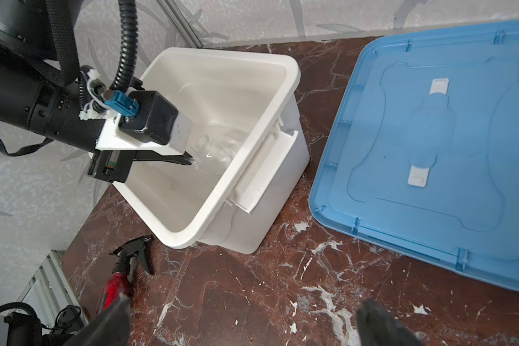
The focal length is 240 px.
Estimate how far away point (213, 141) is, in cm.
53.6
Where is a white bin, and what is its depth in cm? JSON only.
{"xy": [231, 91], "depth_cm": 40.9}
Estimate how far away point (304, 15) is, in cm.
54.0
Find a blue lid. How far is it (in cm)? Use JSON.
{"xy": [460, 113], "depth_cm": 31.8}
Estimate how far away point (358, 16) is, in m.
0.48
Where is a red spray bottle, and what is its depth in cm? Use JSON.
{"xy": [118, 285], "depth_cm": 44.1}
